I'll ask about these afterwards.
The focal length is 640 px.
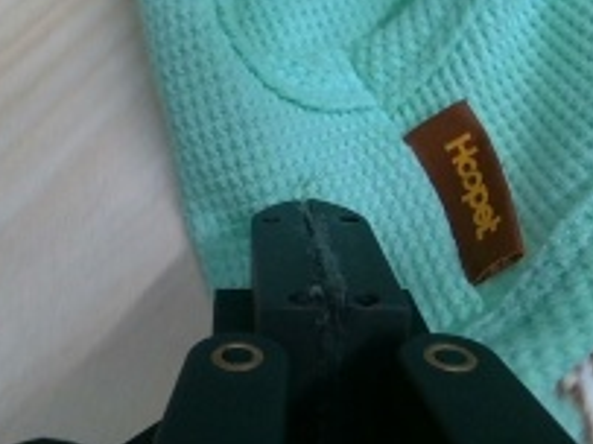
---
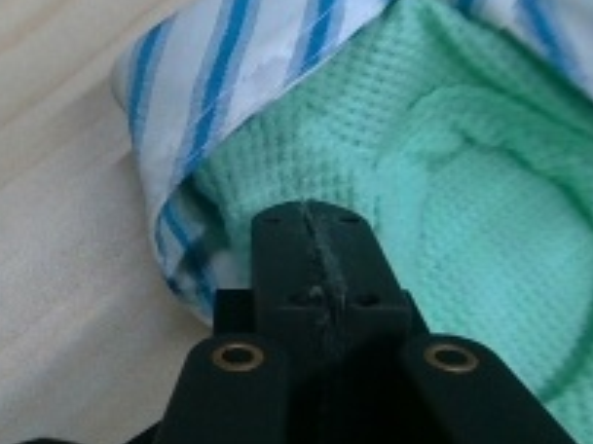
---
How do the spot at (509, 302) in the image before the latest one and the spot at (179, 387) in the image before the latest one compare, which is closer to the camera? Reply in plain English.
Looks like the spot at (179, 387) in the image before the latest one.
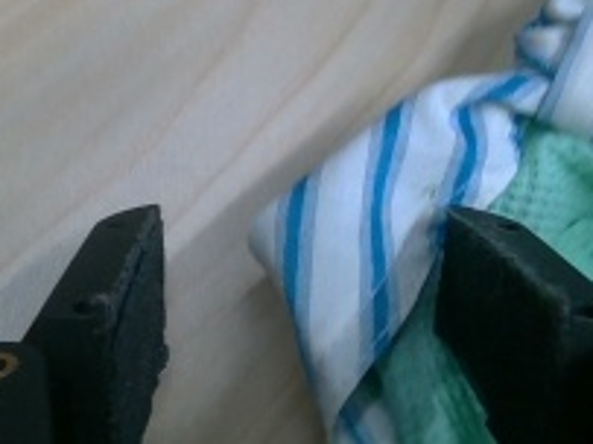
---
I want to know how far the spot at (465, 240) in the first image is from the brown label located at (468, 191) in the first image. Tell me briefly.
Estimated: 0.8 cm.
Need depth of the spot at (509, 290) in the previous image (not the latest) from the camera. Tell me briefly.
Approximately 12.8 cm.
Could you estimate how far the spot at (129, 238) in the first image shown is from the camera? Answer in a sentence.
That's 11.5 cm.
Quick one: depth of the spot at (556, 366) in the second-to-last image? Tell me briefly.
Approximately 12.5 cm.
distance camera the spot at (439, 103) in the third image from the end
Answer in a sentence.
I'd say 11.1 cm.
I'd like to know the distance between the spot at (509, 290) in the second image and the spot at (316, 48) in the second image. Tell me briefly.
Somewhere around 6.3 cm.
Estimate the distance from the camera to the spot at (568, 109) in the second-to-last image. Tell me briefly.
12.0 cm.
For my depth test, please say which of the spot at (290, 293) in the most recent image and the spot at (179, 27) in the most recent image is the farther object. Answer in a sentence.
The spot at (179, 27) in the most recent image is further away.
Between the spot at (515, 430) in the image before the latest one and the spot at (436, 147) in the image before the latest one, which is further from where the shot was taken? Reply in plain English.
Farther: the spot at (436, 147) in the image before the latest one
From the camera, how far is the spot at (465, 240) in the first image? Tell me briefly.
About 10.2 cm.
